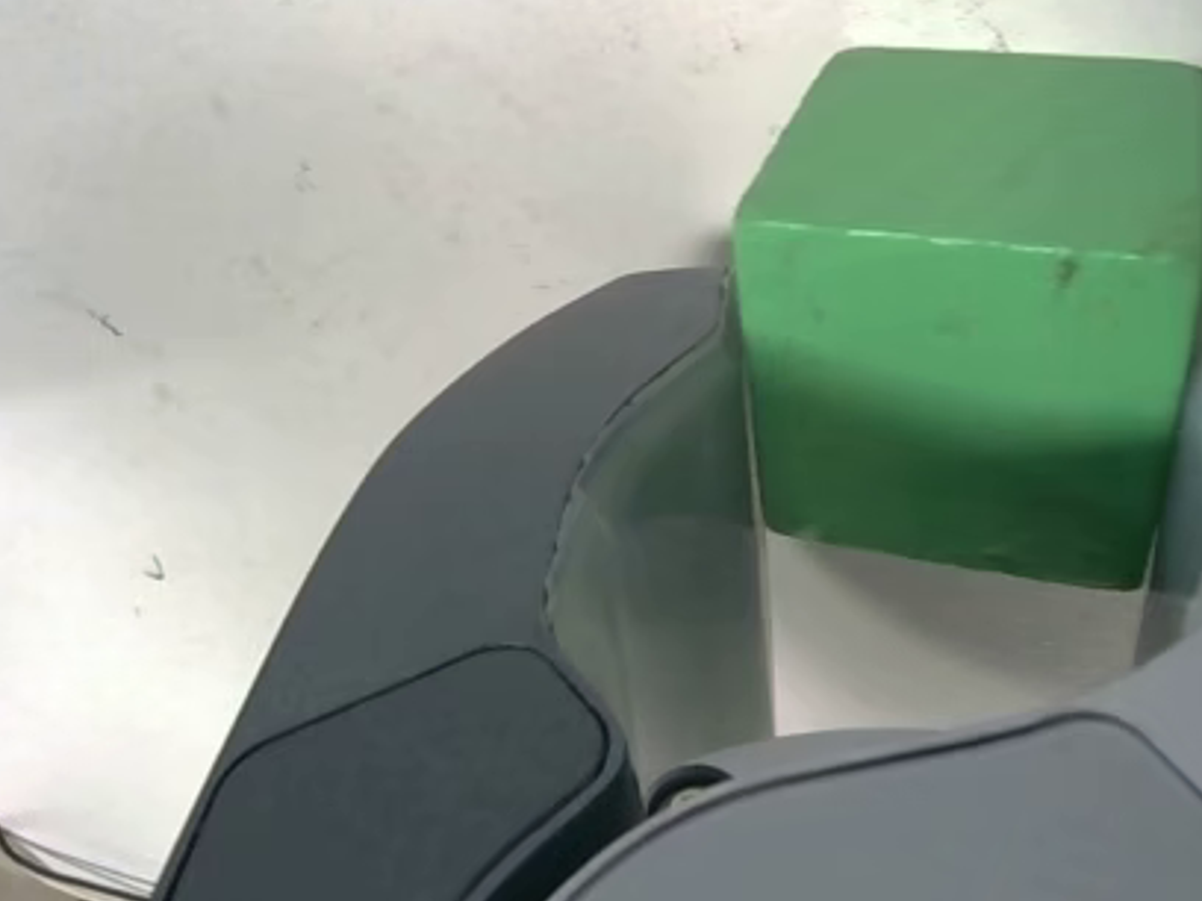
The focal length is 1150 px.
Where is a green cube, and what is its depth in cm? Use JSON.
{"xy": [979, 310], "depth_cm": 9.7}
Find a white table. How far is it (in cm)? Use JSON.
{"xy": [245, 60], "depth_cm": 15.9}
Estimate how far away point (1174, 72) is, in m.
0.117
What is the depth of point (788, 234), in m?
0.100
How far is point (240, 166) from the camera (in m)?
0.172
